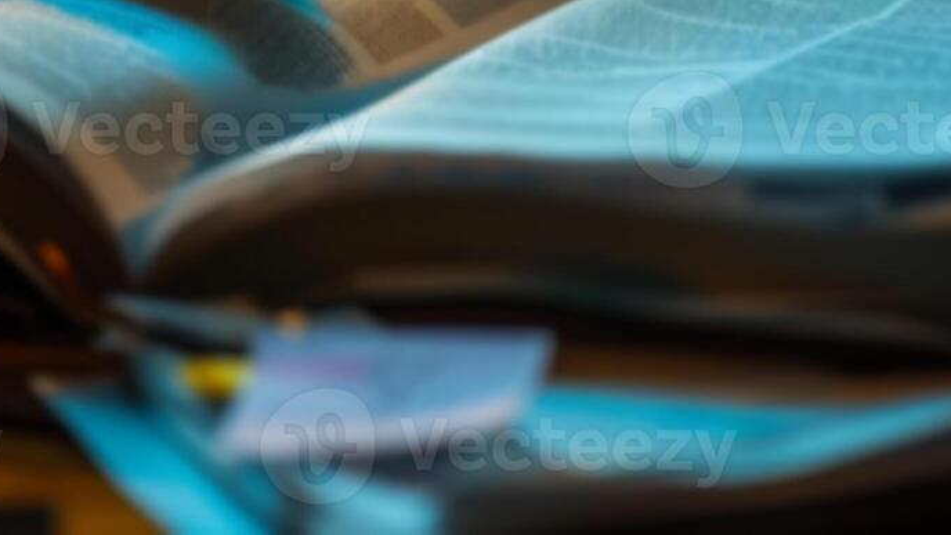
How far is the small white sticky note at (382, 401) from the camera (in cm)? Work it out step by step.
Endpoints: (234, 393), (537, 393)
True size ≈ 8.1 cm
Apparent size = 537 - 234 = 303 px
Focal length ≈ 5590 px
Depth = focal length · true size / apparent size = 5590 · 8.1 / 303 = 149.4 cm
